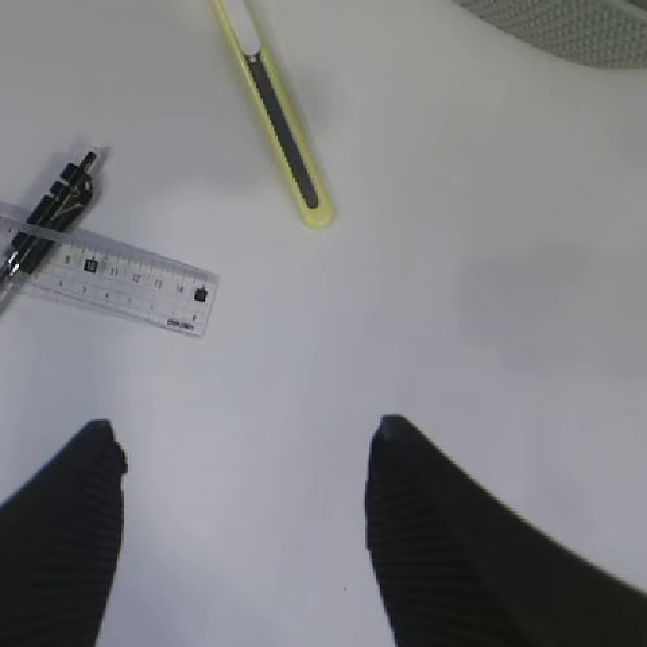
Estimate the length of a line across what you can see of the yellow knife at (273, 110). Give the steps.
Physical size ≈ 1.6 cm
Edges: (259, 117), (291, 103)
Size in the image = √((291 - 259)² + (117 - 103)²) = 35 px
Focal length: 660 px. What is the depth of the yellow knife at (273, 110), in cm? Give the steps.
Depth = focal length × physical size / size in the image = 660 × 1.6 / 35 = 30.2 cm
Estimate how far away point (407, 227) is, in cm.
31.1
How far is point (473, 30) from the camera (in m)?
0.309
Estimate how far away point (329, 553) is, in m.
0.315
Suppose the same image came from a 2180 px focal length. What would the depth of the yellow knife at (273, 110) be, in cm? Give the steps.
Depth = focal length × physical size / size in the image = 2180 × 1.6 / 35 = 99.7 cm
